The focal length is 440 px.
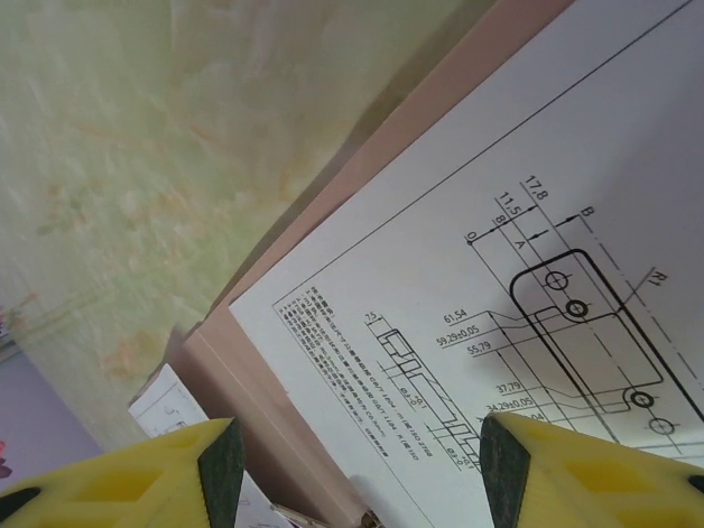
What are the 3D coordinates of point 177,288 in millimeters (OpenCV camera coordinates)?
(-78, 11, 196)

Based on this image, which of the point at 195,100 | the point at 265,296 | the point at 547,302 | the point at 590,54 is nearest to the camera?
the point at 590,54

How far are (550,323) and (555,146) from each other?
0.121 feet

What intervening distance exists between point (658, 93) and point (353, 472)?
0.16 meters

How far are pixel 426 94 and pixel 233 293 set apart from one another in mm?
110

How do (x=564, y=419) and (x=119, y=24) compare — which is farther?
(x=119, y=24)

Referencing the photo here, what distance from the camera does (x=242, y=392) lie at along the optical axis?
204 millimetres

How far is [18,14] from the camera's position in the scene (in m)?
0.16

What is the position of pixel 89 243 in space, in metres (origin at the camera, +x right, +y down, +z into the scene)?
(-0.144, -0.011, 0.238)

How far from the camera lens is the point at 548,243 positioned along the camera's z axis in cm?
8.2

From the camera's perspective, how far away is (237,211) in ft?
0.46

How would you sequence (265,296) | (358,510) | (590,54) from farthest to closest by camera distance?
(358,510) > (265,296) > (590,54)

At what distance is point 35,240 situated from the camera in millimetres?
300

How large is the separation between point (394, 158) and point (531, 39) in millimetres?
35

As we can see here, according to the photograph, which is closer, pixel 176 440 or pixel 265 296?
pixel 176 440

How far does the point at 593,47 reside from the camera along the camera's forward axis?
0.209ft

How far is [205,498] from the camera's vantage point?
0.07 m

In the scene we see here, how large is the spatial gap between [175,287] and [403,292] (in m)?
0.13

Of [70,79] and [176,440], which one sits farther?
[70,79]

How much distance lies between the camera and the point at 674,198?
0.07 meters

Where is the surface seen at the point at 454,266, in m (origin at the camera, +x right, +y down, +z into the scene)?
(0.023, 0.000, 0.097)

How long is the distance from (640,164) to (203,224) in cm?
13.2

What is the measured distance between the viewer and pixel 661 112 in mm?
62
